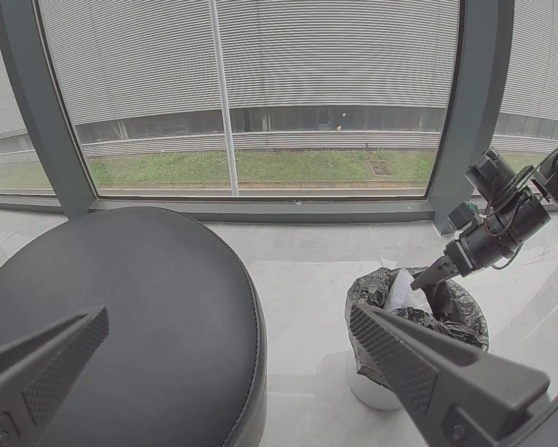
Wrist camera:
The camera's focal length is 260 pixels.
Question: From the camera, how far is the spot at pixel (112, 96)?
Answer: Approximately 63.1 cm.

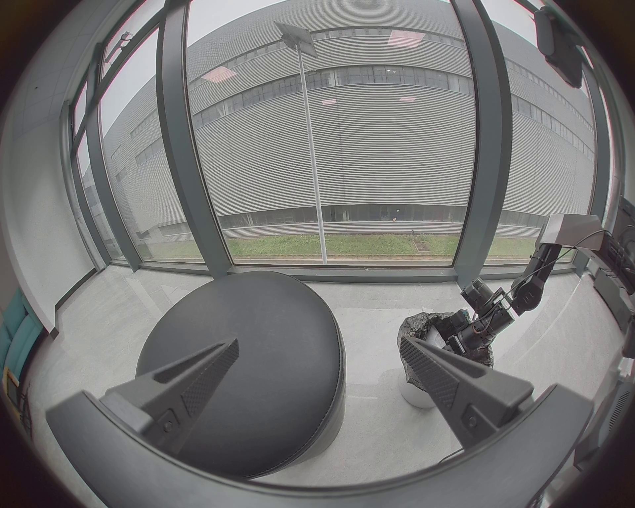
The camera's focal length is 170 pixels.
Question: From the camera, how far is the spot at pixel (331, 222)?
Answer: Approximately 79.9 cm.

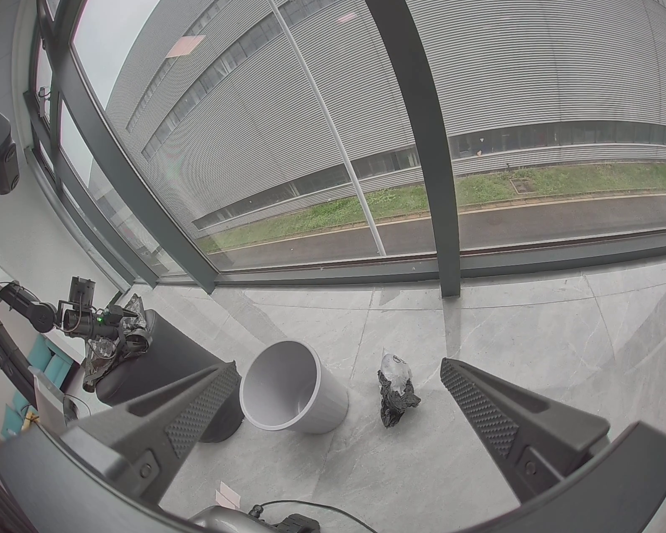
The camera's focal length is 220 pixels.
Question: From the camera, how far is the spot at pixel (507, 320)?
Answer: Approximately 51.5 cm.

